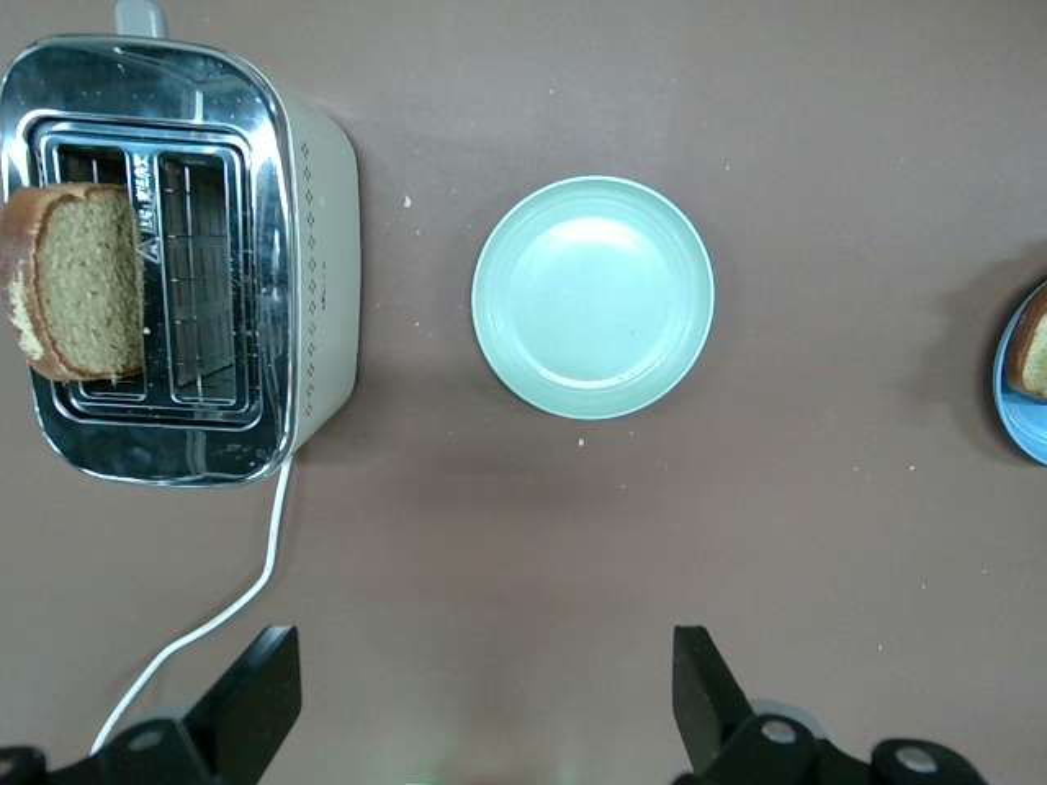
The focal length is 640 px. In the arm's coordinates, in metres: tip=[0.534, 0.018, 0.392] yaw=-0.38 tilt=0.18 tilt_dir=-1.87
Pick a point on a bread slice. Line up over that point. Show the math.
Bread slice: at (67, 236)
Spot straight below the gripper: (509, 352)
Offset right in the image ≈ -0.218 m
Offset up in the image ≈ 0.103 m
Image right, in the arm's axes = (cos(yaw), sin(yaw)) = (cos(-0.38), sin(-0.38)) = (0.929, -0.371)
Image up, in the arm's axes = (-sin(yaw), cos(yaw)) = (0.371, 0.929)
Move = offset right × image right + offset up × image up = -0.218 × (0.929, -0.371) + 0.103 × (0.371, 0.929) = (-0.164, 0.177) m
New position = tip + move = (0.534, 0.018) + (-0.164, 0.177) = (0.370, 0.195) m
Length of the move = √((-0.164)² + 0.177²) = 0.241 m
Lined up already (within 0.02 m)? 0.241 ≥ 0.02, so no
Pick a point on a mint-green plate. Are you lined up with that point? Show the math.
Mint-green plate: at (594, 293)
Spot straight below the gripper: (509, 352)
Offset right in the image ≈ 0.073 m
Offset up in the image ≈ 0.046 m
Image right, in the arm's axes = (cos(yaw), sin(yaw)) = (cos(-0.38), sin(-0.38)) = (0.929, -0.371)
Image up, in the arm's axes = (-sin(yaw), cos(yaw)) = (0.371, 0.929)
Move = offset right × image right + offset up × image up = 0.073 × (0.929, -0.371) + 0.046 × (0.371, 0.929) = (0.085, 0.016) m
New position = tip + move = (0.534, 0.018) + (0.085, 0.016) = (0.619, 0.034) m
Length of the move = √(0.085² + 0.016²) = 0.086 m
Lined up (within 0.02 m)? 0.086 ≥ 0.02, so no
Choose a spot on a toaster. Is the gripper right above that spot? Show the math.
Toaster: at (238, 175)
Spot straight below the gripper: (509, 352)
Offset right in the image ≈ -0.139 m
Offset up in the image ≈ 0.132 m
Image right, in the arm's axes = (cos(yaw), sin(yaw)) = (cos(-0.38), sin(-0.38)) = (0.929, -0.371)
Image up, in the arm's axes = (-sin(yaw), cos(yaw)) = (0.371, 0.929)
Move = offset right × image right + offset up × image up = -0.139 × (0.929, -0.371) + 0.132 × (0.371, 0.929) = (-0.080, 0.174) m
New position = tip + move = (0.534, 0.018) + (-0.080, 0.174) = (0.454, 0.192) m
Length of the move = √((-0.080)² + 0.174²) = 0.192 m
Lined up (within 0.02 m)? 0.192 ≥ 0.02, so no
